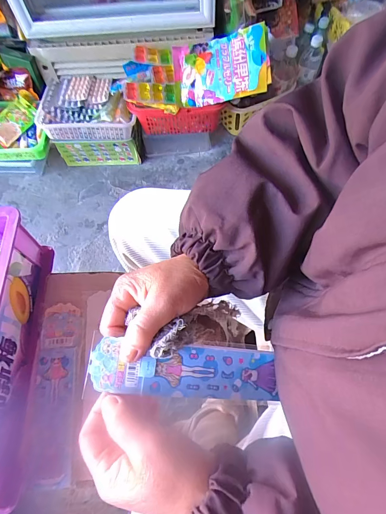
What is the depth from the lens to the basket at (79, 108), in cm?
92.6
